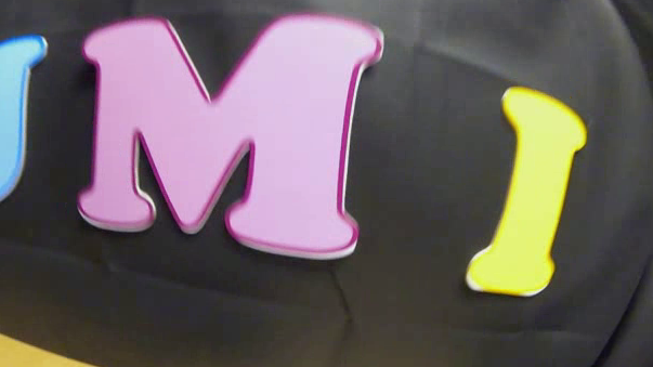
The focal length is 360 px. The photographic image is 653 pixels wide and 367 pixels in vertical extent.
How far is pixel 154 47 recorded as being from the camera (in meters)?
0.360

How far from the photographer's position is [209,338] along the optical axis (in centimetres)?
43.0

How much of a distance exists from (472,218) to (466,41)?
25.9 cm

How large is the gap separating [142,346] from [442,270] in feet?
1.528

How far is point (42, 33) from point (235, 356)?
2.040 ft

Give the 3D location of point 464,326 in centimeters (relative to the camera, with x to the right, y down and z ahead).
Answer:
(22.3, 22.8, 46.5)

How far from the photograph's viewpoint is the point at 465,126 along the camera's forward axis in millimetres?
409

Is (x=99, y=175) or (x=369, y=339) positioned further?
(x=369, y=339)

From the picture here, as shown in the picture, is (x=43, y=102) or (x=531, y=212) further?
(x=531, y=212)

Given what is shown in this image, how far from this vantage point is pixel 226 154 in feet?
1.242

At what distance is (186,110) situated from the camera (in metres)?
0.368

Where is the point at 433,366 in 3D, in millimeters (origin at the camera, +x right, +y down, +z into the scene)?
(194, 317, 478)

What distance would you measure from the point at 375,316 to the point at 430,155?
0.823ft

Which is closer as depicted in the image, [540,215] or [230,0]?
[230,0]

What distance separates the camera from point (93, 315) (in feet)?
1.321

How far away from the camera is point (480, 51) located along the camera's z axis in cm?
40.1

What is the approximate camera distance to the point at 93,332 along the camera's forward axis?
16.10 inches

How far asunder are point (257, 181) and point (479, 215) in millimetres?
286

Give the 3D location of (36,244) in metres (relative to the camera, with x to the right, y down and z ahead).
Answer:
(-0.414, 0.079, 0.368)

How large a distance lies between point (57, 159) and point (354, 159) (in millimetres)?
375

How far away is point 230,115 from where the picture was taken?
37.4 centimetres
